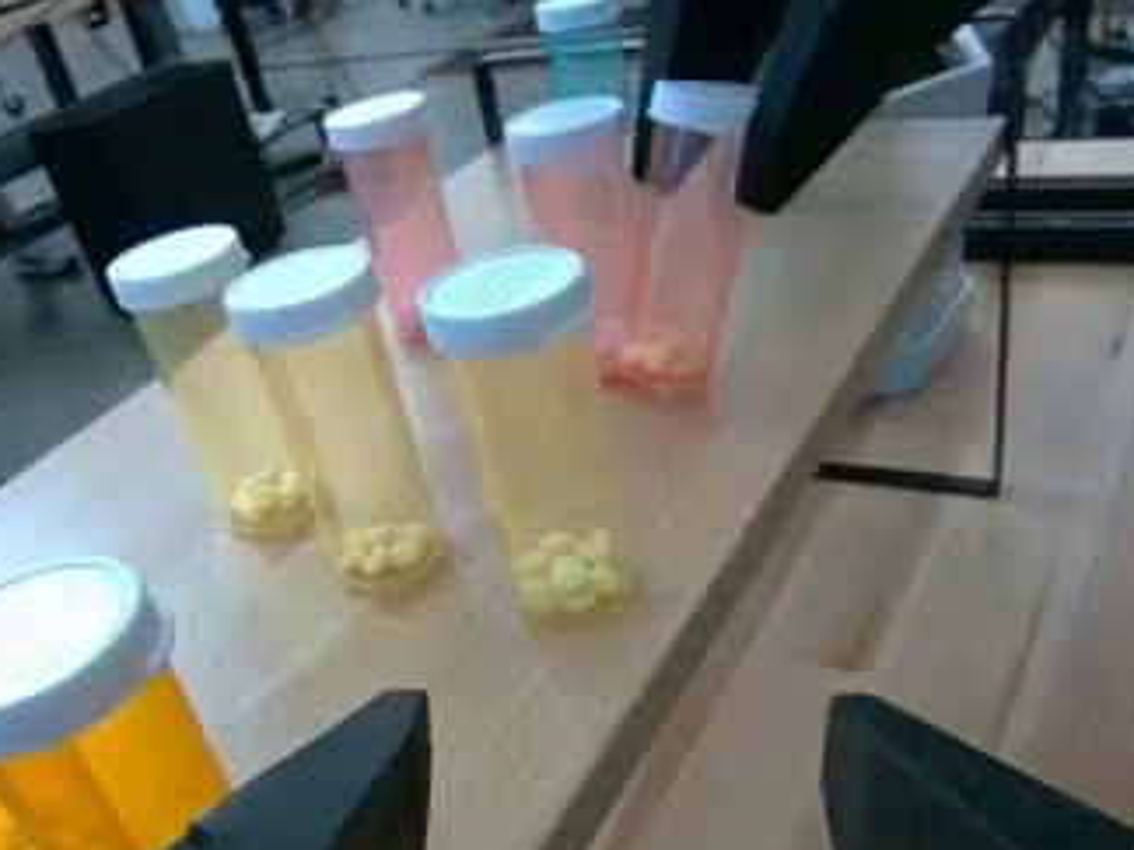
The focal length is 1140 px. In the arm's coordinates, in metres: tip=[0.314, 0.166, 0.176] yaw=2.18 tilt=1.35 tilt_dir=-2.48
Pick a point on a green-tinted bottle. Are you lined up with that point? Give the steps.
Green-tinted bottle: at (575, 40)
Spot straight below the gripper: below the image
Error right in the image ≈ 0.002 m
Error up in the image ≈ 0.297 m
Image right, in the arm's axes = (cos(yaw), sin(yaw)) = (cos(2.18), sin(2.18)) = (-0.572, 0.820)
Image up, in the arm's axes = (-sin(yaw), cos(yaw)) = (-0.820, -0.572)
Move = error right × image right + error up × image up = 0.002 × (-0.572, 0.820) + 0.297 × (-0.820, -0.572) = (-0.245, -0.168) m
New position = tip + move = (0.314, 0.166) + (-0.245, -0.168) = (0.069, -0.002) m
Length of the move = √((-0.245)² + (-0.168)²) = 0.297 m
Lined up (within 0.02 m)? 0.297 ≥ 0.02, so no
